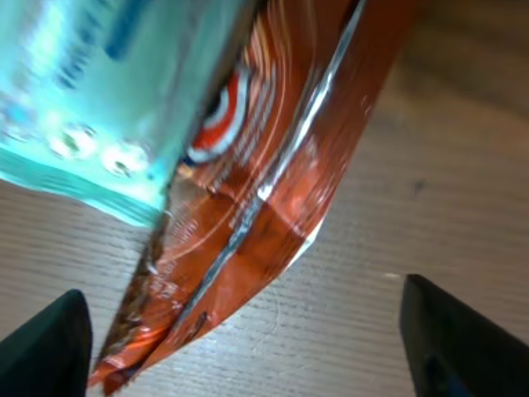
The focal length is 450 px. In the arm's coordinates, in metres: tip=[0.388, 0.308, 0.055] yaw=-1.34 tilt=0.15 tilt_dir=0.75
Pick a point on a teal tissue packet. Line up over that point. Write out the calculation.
Teal tissue packet: at (50, 91)
Where the gripper would land: (243, 246)
Error right in the image ≈ -0.047 m
Error up in the image ≈ 0.044 m
Image right, in the arm's axes = (cos(yaw), sin(yaw)) = (cos(-1.34), sin(-1.34)) = (0.229, -0.973)
Image up, in the arm's axes = (-sin(yaw), cos(yaw)) = (0.973, 0.229)
Move = error right × image right + error up × image up = -0.047 × (0.229, -0.973) + 0.044 × (0.973, 0.229) = (0.032, 0.056) m
New position = tip + move = (0.388, 0.308) + (0.032, 0.056) = (0.420, 0.364) m
Length of the move = √(0.032² + 0.056²) = 0.064 m
Lined up before the move (within 0.02 m)? 0.064 ≥ 0.02, so no
